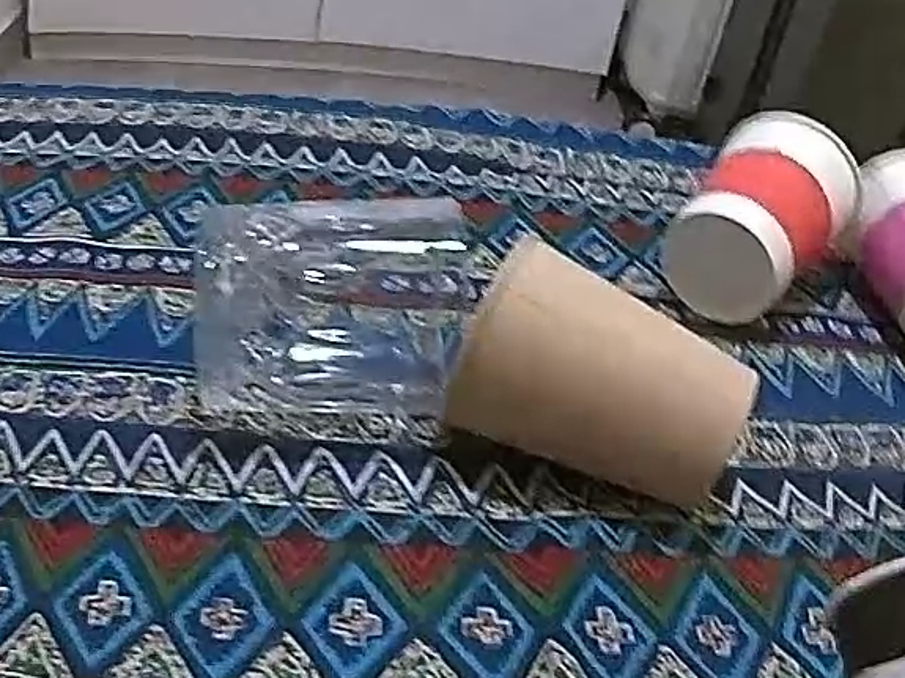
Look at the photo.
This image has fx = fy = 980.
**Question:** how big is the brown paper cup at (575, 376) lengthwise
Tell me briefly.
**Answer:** Physically, the brown paper cup at (575, 376) is about 0.087m in length.

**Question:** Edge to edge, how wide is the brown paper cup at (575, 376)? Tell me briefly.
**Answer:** The span of the brown paper cup at (575, 376) from edge to edge is 0.055m.

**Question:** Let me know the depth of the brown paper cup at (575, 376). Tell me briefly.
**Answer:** Relative to the camera, the brown paper cup at (575, 376) sits at a depth of 0.286m.

